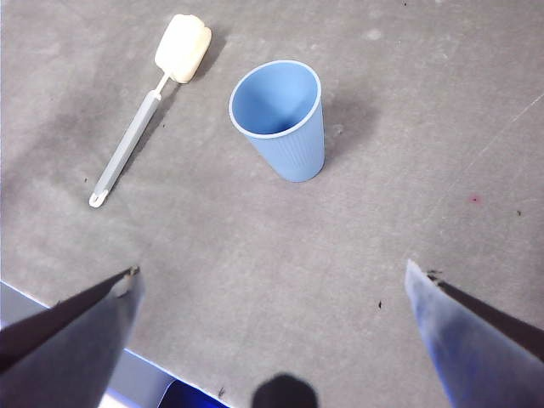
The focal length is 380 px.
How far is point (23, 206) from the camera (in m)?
0.496
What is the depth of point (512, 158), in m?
0.363
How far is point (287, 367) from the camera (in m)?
0.340
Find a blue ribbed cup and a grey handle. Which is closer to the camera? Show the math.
Blue ribbed cup: at (274, 105), depth ≈ 37.4 cm
Grey handle: at (150, 104), depth ≈ 49.2 cm
Comparison: 37.4 < 49.2
Answer: blue ribbed cup
